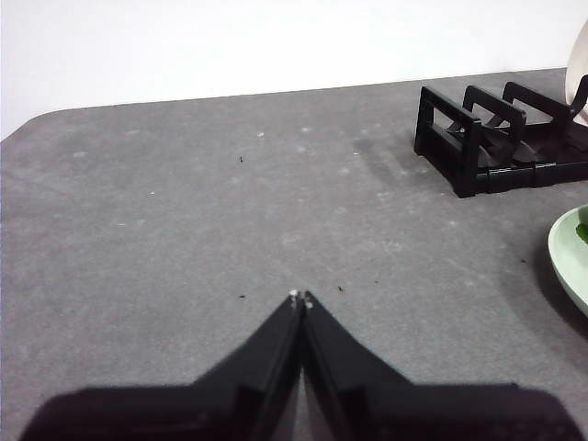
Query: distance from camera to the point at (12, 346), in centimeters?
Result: The point at (12, 346) sits about 27.9 centimeters away.
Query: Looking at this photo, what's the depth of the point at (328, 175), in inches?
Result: The camera is 18.5 inches from the point at (328, 175).
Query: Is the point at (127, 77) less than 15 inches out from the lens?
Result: no
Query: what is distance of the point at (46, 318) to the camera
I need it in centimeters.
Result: I'd say 30.0 centimeters.
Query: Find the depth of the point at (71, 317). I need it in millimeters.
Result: It's 300 millimeters away.
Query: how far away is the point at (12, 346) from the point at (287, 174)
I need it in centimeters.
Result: My estimate is 29.8 centimeters.
